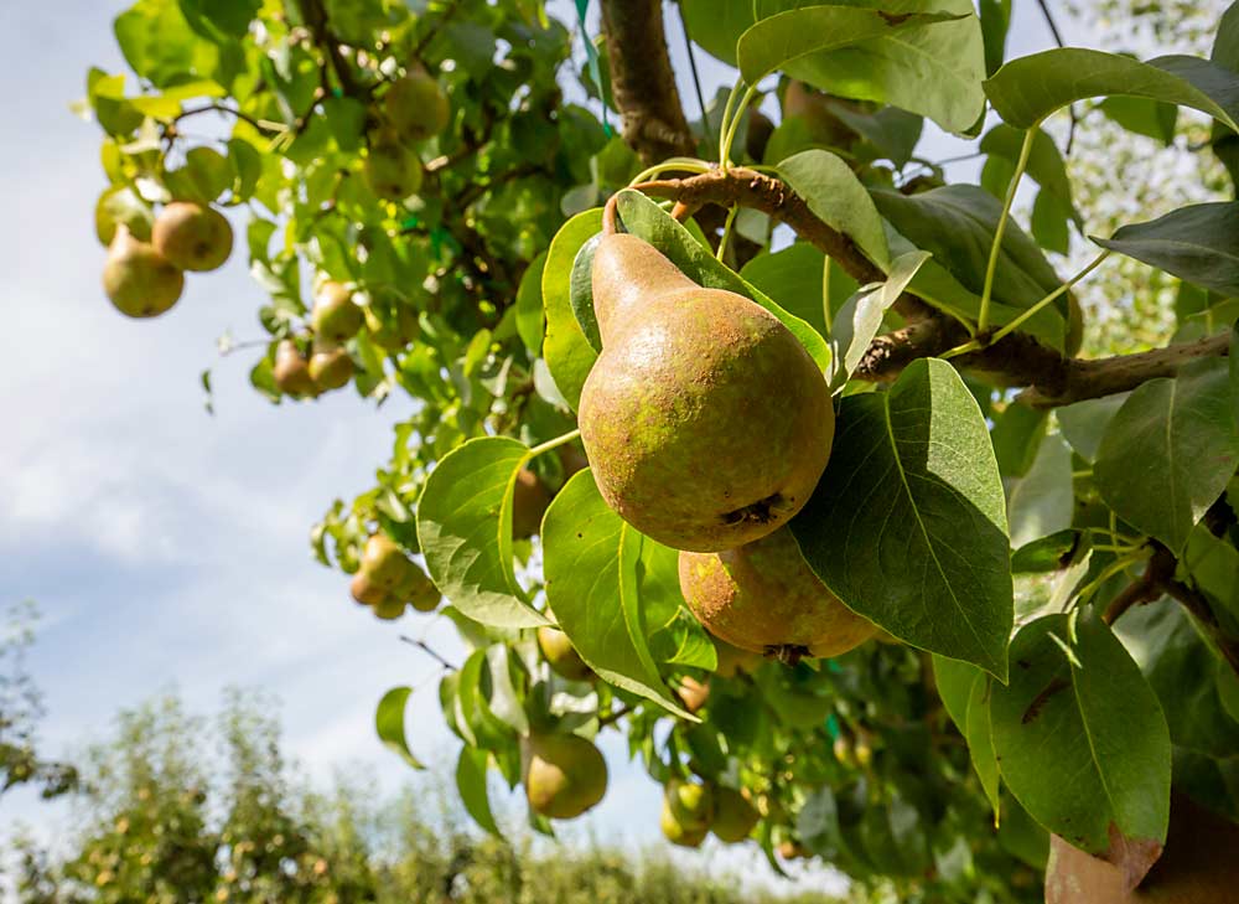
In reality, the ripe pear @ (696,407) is 2.5 inches wide.
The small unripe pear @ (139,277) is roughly 2.6 inches across.
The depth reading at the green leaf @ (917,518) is 17.1 inches.
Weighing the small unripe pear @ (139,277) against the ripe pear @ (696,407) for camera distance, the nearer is the ripe pear.
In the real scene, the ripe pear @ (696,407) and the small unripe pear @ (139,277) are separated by 32.9 inches, point to point.
